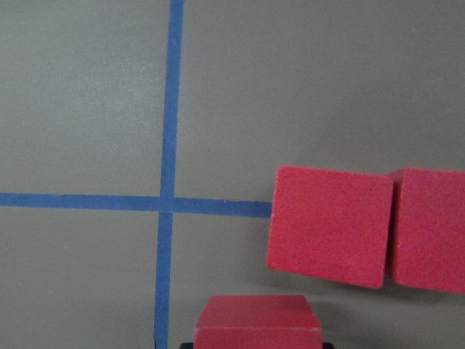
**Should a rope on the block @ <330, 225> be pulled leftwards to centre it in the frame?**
Yes

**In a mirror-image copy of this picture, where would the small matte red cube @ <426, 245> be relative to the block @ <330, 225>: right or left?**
Left

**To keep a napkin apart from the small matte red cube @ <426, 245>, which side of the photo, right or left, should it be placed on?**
Left

